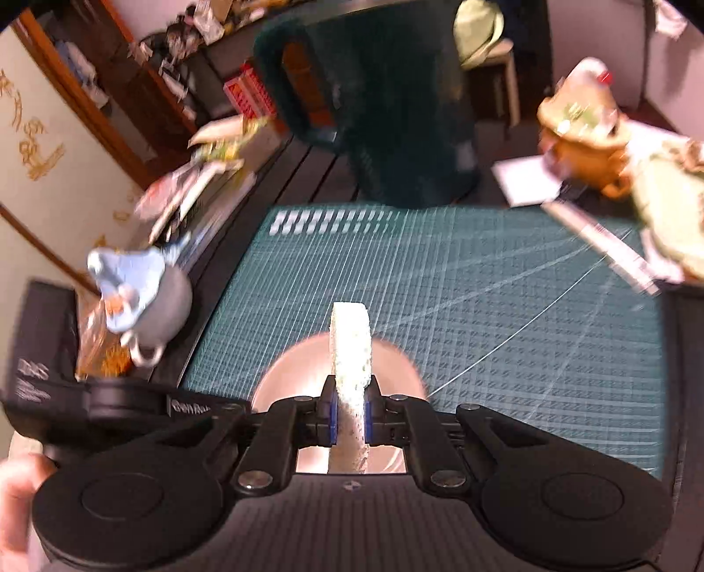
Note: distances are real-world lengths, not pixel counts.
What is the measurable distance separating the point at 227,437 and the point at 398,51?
0.27 m

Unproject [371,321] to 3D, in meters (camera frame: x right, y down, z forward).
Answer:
(0.016, 0.013, 0.282)

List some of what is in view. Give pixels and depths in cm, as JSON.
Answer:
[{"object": "grey teapot", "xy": [145, 304], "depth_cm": 29.2}, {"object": "sponge", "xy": [350, 352], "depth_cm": 12.4}, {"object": "dark green jug", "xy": [387, 106], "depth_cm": 24.4}]

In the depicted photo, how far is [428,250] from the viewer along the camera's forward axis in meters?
0.30

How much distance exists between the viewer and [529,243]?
267mm

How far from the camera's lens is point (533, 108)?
1080 mm

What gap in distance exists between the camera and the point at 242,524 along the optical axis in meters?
0.04

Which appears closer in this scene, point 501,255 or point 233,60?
point 501,255

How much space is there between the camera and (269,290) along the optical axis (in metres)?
0.34

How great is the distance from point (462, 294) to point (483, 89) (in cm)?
122.3

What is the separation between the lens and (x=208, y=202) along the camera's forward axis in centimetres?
41.7

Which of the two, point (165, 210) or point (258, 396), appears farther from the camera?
point (165, 210)

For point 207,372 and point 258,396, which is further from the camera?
point 207,372

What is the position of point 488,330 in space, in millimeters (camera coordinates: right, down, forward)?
(106, 19, 242)

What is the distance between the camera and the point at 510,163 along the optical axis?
32.6 cm

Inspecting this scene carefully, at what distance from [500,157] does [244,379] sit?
0.38 meters

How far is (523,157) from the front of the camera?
32.8 centimetres

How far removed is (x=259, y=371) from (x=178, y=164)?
2.38 metres
